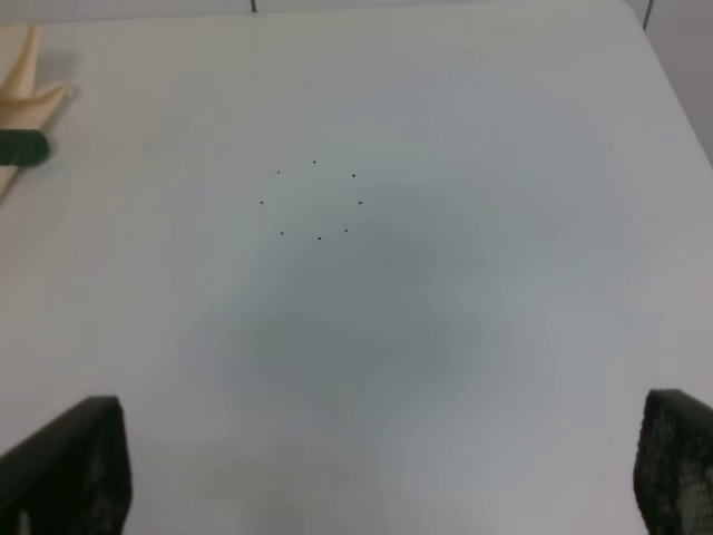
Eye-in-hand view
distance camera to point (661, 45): 73.1 cm.
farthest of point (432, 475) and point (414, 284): Point (414, 284).
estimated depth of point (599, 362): 43.1 cm.
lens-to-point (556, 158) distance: 56.5 cm.
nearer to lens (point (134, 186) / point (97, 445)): Point (97, 445).
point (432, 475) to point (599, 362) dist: 13.3 cm.
